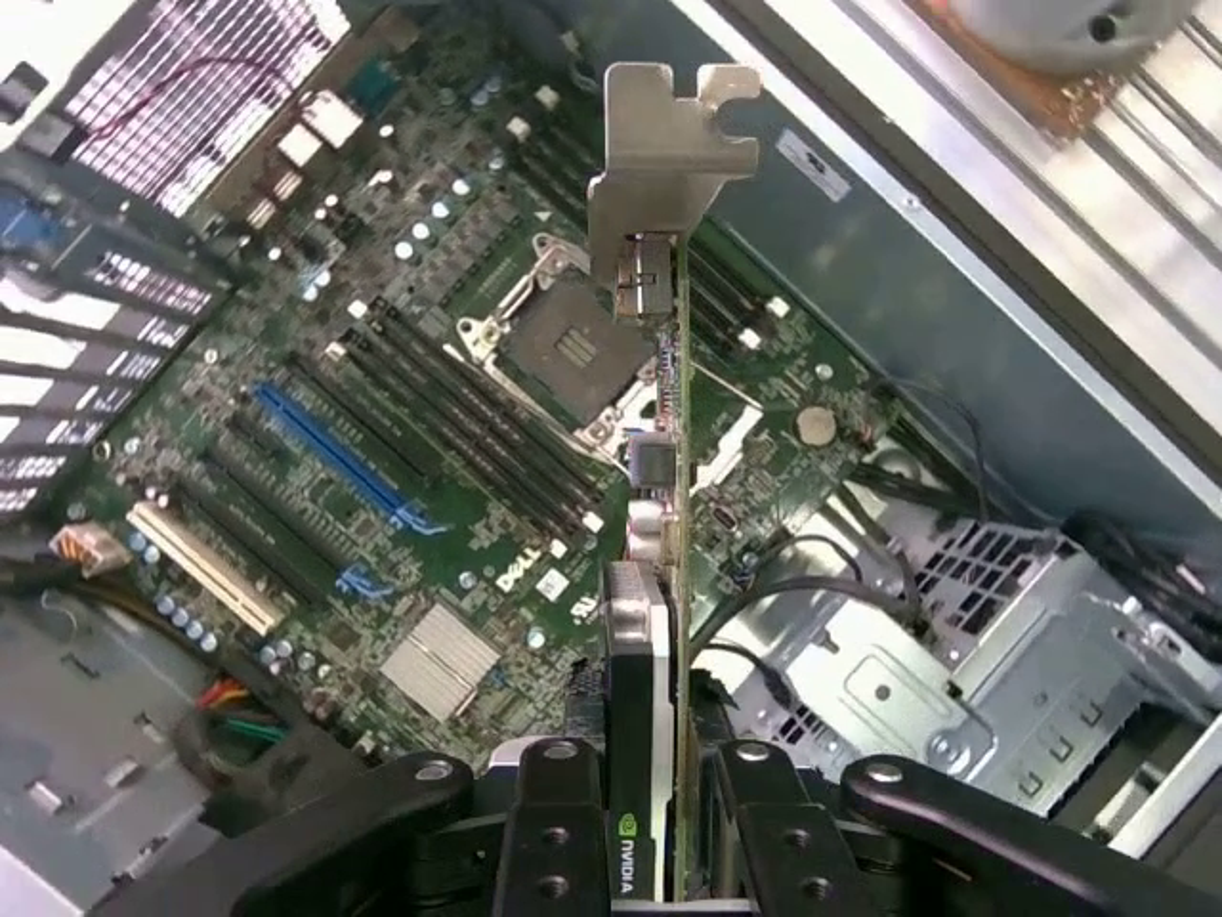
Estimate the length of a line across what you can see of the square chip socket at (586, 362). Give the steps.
True span ≈ 6.2 cm
Edge pixels: (528, 306), (619, 393)
Span in the image = √((619 - 528)² + (393 - 306)²) = 126 px
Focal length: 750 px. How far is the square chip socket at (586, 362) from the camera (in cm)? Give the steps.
Distance = focal length · true span / span in the image = 750 · 6.2 / 126 = 36.9 cm
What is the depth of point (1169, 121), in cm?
40.7
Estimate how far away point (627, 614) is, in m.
0.142
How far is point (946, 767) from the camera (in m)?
0.302
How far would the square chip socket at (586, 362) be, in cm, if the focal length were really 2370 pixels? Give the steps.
Distance = focal length · true span / span in the image = 2370 · 6.2 / 126 = 116.6 cm
